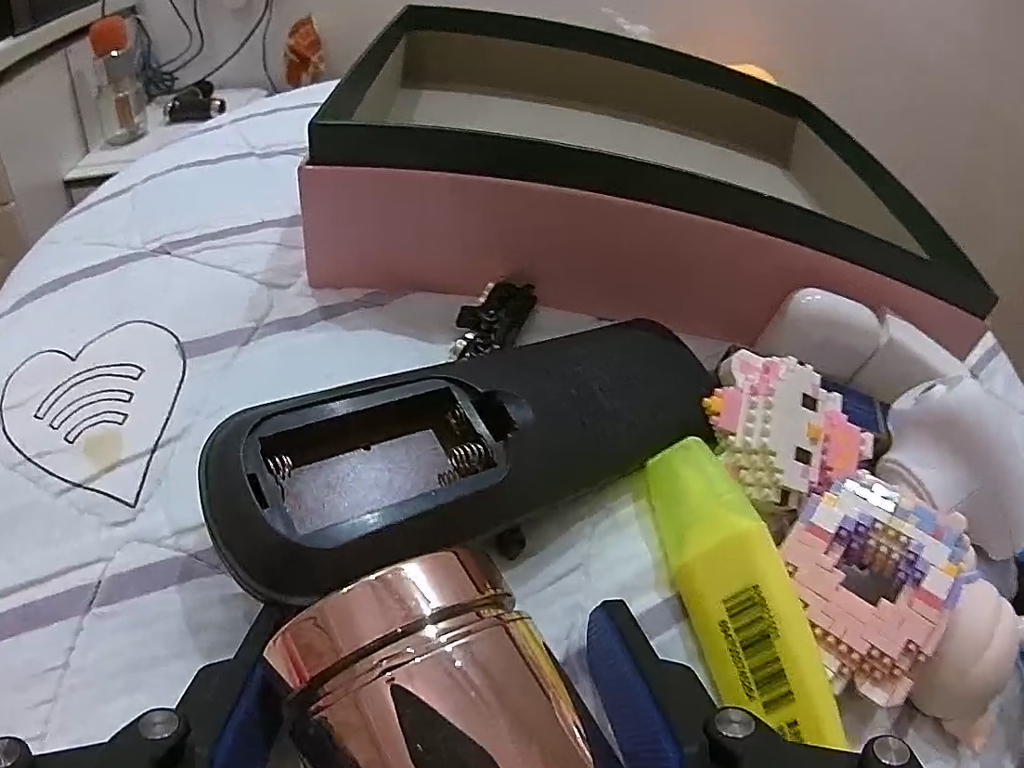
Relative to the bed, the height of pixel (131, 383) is 0.0 cm.
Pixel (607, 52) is 4.6 cm above the bed.
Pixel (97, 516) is 0.0 cm above the bed.
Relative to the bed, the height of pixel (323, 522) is 2.4 cm.
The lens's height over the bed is 11.7 cm.
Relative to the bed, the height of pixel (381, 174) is 4.0 cm.
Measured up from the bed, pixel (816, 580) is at 1.5 cm.
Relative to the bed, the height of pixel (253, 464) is 2.9 cm.
